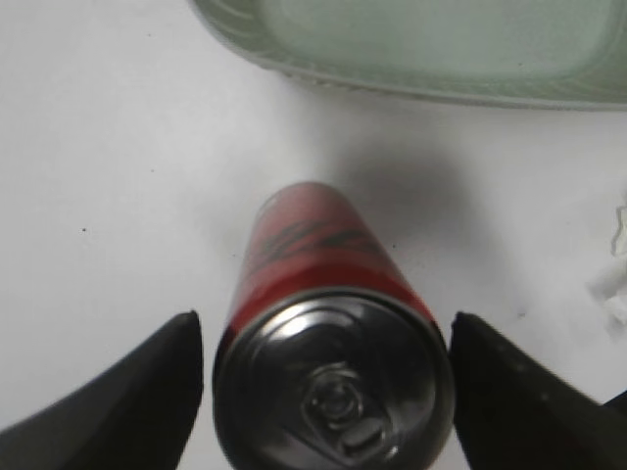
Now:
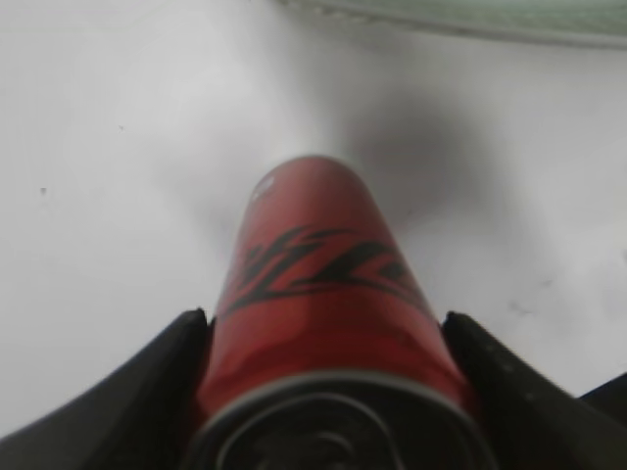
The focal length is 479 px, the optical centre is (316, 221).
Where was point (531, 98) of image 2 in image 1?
[497, 155]
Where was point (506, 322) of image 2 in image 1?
hidden
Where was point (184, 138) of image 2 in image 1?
[211, 187]
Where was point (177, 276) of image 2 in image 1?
[198, 307]
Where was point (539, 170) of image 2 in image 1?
[508, 215]
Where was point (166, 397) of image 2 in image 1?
on the gripper
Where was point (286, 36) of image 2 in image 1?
[297, 106]
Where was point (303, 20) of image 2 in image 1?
[310, 94]
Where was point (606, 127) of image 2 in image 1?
[562, 180]
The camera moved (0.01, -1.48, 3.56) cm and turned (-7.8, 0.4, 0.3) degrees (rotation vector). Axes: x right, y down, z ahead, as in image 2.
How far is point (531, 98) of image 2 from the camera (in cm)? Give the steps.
Match in image 1: (497, 155)
Lens distortion: small
With the camera's turn undone = (497, 155) rotated by (7.8, -0.4, -0.3) degrees = (498, 86)
Parallax in x = 498 - 531 = -33 px
Pixels from centre = 498 - 316 = 182 px
Depth = (focal length * move right - pixels from centre * move ahead) / parallax = (479 * 0.01 - 182 * 3.56) / (-33) = (4.79 - 647.92) / (-33) = -643.13 / (-33) = 19.5 cm
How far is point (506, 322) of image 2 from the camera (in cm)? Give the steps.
Match in image 1: hidden, so can't triangulate
Depth ~ 23.3 cm
